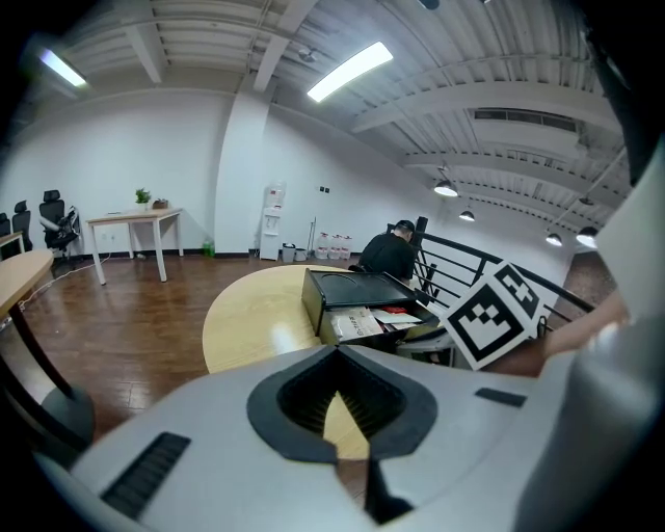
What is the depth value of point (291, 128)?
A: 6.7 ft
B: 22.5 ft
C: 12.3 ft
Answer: A
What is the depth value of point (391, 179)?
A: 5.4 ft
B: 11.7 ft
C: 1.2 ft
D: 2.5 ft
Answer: B
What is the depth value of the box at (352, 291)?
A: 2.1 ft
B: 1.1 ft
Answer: B
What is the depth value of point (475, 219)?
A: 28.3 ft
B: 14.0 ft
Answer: B
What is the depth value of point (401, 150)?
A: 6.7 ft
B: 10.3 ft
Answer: B
